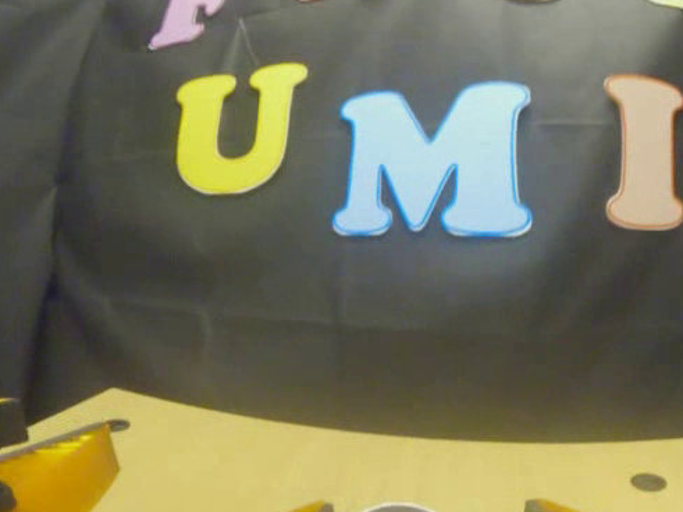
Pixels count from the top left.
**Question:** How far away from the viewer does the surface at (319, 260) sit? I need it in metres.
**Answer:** 0.811 m.

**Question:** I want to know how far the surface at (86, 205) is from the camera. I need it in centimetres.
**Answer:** 101.6 cm.

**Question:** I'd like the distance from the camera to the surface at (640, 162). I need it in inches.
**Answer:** 23.9 in.

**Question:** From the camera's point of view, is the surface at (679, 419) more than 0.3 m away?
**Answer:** Yes.

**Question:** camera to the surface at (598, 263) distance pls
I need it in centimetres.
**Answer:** 63.9 cm.

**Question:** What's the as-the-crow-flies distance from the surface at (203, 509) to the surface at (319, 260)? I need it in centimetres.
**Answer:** 51.3 cm.

